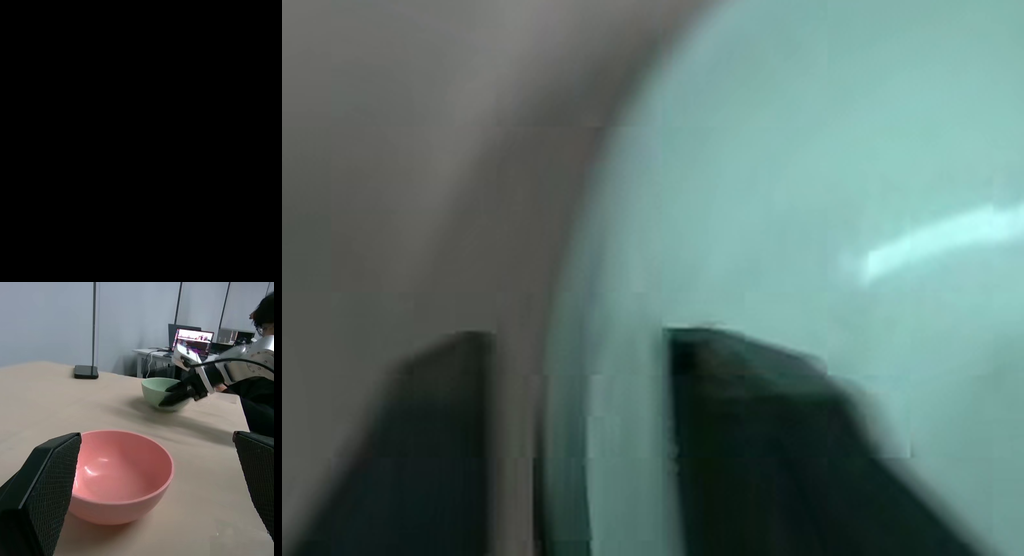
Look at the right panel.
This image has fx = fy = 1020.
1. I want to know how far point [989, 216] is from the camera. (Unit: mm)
142
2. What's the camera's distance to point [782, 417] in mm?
78
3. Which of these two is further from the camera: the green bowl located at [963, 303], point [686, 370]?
green bowl located at [963, 303]
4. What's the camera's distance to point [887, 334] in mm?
139
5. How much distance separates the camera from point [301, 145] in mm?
139
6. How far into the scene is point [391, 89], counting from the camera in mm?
147
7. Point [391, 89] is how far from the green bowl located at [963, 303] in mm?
85
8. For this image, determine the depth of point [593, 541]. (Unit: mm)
79
